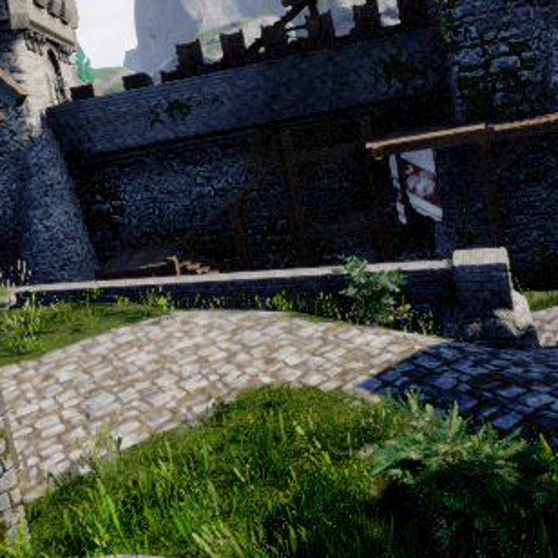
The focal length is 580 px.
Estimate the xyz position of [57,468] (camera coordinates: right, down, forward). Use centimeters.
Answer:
(-279, 229, 754)

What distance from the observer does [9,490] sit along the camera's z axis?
6125mm

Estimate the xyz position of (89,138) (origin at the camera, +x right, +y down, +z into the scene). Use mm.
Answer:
(-8773, -6481, 25336)

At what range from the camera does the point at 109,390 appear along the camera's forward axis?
30.7ft

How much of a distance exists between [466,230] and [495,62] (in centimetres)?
643

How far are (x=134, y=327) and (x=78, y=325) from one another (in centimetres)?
160

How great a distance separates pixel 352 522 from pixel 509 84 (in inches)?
808

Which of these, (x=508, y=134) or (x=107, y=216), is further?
(x=107, y=216)

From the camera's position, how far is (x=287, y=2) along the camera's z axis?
24.1 m

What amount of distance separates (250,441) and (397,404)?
2515mm

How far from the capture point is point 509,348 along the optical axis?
1105 cm

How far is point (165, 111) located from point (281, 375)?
18.9 metres

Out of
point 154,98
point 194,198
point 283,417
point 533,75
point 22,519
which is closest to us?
point 22,519

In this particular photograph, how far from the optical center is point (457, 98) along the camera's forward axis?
2281 centimetres

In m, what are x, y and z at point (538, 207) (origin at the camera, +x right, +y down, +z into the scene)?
(9.47, -2.85, 22.56)

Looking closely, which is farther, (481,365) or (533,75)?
(533,75)

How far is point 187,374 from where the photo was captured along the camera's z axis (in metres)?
9.51

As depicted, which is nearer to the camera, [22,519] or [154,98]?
[22,519]

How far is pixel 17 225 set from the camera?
2485 centimetres

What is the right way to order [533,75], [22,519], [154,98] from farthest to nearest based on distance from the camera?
[154,98] → [533,75] → [22,519]

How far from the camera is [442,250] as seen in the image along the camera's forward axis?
2338 cm

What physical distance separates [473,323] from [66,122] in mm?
20349

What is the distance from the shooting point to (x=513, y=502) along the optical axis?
5516 mm
